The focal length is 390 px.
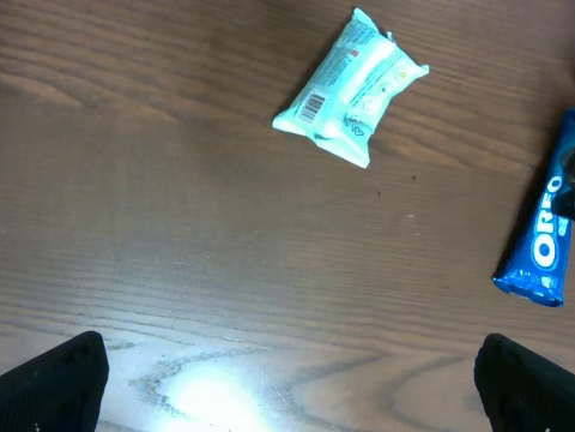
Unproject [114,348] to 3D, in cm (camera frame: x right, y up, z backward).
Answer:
(-13.7, -10.5, -30.8)

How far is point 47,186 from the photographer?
29.9cm

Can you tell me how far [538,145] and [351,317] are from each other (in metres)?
0.260

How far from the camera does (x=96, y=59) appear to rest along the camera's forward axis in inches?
12.10

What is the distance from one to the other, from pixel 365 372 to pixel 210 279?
6.47 inches

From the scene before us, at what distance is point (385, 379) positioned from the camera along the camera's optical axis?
355 millimetres

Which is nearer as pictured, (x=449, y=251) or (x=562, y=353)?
(x=449, y=251)

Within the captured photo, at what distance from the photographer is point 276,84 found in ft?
1.105

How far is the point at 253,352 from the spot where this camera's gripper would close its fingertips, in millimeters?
250

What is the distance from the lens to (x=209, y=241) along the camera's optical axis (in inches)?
12.75

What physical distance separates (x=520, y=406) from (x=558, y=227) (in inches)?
13.99

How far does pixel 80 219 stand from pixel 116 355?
0.112 m

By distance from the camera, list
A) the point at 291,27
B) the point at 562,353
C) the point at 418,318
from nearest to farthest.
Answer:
the point at 291,27, the point at 418,318, the point at 562,353

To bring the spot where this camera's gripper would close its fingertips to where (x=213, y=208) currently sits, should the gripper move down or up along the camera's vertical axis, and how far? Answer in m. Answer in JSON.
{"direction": "up", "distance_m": 0.040}

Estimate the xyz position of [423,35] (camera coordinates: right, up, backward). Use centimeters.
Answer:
(12.9, 17.1, -36.6)

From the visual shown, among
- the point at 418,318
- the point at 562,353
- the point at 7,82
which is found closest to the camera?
the point at 7,82

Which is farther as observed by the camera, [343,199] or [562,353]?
[562,353]

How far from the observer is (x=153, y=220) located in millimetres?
315

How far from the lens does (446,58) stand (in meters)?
0.371

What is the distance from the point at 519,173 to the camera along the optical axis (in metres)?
0.387

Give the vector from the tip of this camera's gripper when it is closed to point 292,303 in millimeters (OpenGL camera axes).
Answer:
(5, -41, -243)

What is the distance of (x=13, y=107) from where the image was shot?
295mm

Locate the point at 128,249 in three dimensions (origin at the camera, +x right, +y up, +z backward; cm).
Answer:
(-12.7, -2.6, -31.1)

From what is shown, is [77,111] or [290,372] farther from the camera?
[290,372]

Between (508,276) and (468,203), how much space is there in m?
0.078

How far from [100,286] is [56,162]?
0.102 m

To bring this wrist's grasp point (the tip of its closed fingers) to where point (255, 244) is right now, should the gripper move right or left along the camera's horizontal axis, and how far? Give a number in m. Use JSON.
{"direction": "left", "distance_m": 0.026}
